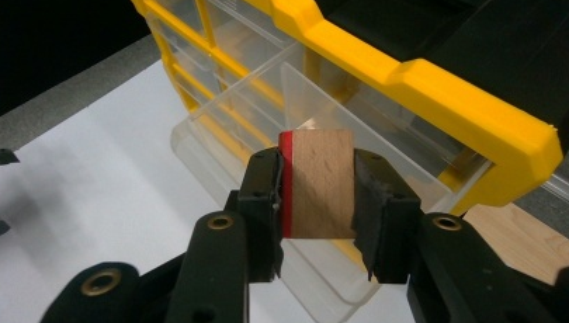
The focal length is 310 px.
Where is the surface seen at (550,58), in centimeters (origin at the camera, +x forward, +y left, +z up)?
(13.8, -12.1, 4.7)

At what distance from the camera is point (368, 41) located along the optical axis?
0.529 ft

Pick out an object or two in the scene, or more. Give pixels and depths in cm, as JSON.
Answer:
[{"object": "red-edged wooden block", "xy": [322, 183], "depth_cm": 9.4}]

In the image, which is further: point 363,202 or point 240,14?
point 240,14

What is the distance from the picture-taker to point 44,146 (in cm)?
50.2

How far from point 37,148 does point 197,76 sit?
33.9 centimetres

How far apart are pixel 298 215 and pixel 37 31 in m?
1.362

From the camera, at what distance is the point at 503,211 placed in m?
0.444

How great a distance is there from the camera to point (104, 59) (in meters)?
1.335

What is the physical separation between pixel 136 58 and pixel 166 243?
120.8cm

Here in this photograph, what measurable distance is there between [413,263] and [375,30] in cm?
13.7

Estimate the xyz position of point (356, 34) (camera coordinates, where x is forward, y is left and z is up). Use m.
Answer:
(0.166, -0.039, 0.070)

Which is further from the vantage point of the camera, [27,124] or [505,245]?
[27,124]

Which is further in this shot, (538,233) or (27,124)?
(27,124)

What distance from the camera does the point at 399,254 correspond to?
0.248 feet

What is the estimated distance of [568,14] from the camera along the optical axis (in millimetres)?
151

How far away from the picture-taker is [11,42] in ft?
3.344

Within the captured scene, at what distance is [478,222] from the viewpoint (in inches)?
17.11
